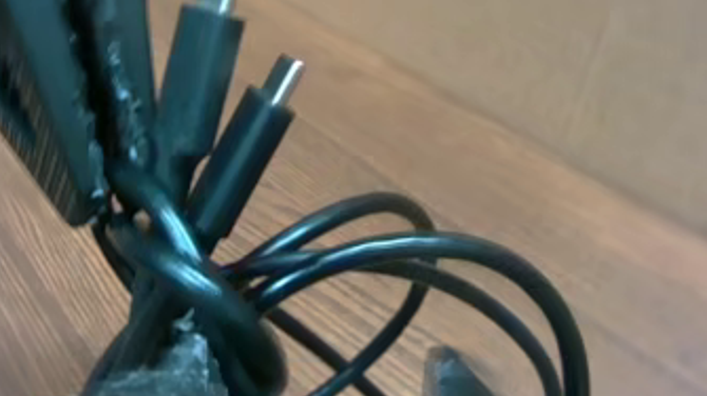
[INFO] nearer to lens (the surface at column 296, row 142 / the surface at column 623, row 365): the surface at column 623, row 365
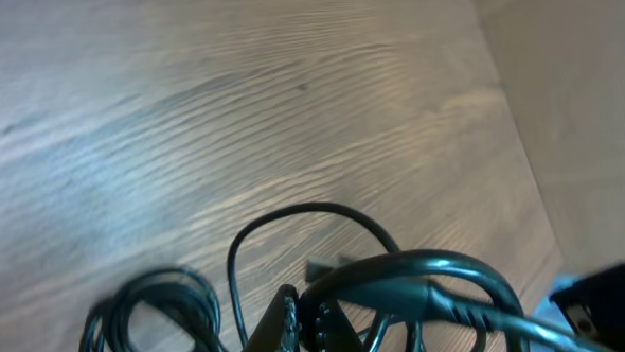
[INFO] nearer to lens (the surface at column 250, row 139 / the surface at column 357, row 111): the surface at column 250, row 139
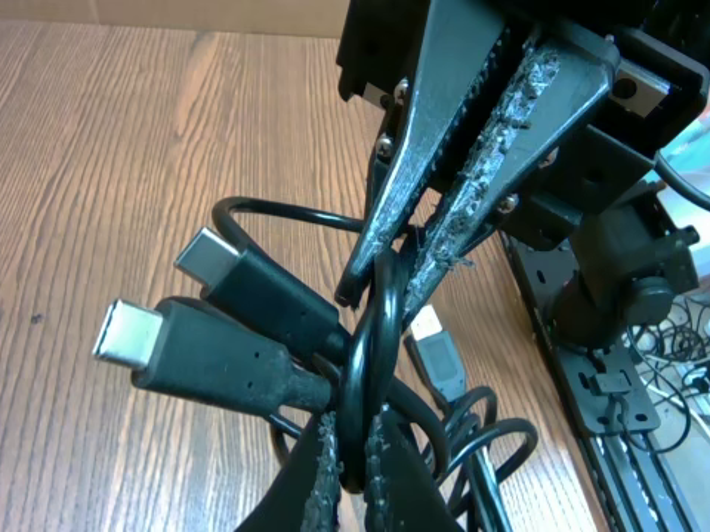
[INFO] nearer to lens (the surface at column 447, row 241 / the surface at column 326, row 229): the surface at column 447, row 241
